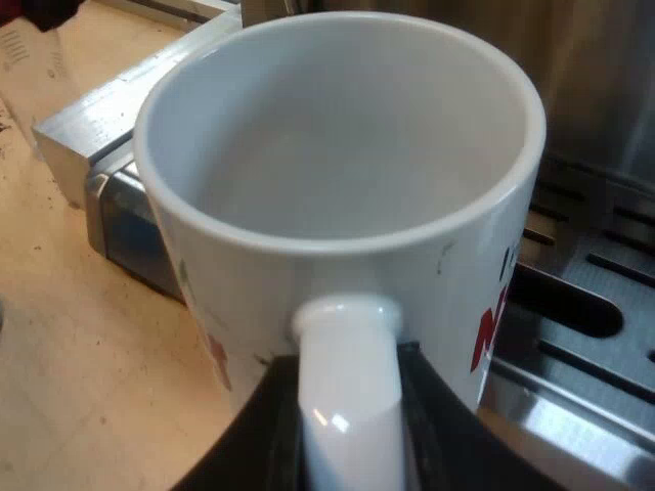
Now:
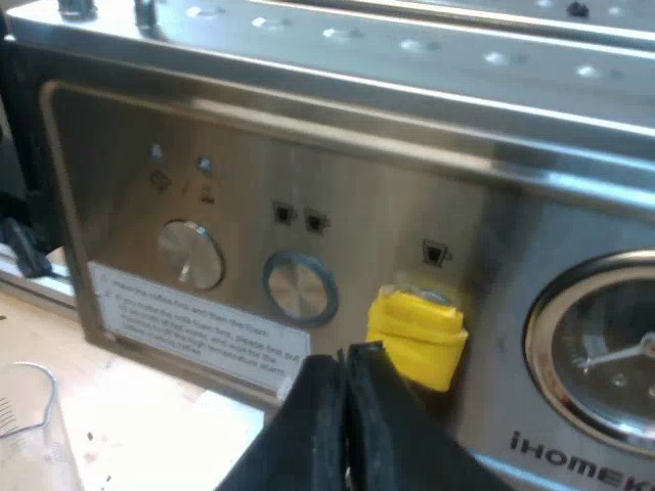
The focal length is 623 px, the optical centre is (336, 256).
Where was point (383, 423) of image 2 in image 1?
on the gripper
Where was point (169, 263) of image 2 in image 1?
out of view
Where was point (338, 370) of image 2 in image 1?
on the gripper
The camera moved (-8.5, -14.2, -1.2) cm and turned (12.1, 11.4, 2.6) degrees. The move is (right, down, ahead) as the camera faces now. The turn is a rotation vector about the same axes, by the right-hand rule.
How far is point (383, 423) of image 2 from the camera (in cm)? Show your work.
In image 1: it moves with the camera, so can't triangulate
Depth by eye ≈ 8.4 cm
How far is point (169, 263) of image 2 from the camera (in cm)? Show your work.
In image 1: out of view, so can't triangulate
Depth by eye ≈ 15.5 cm
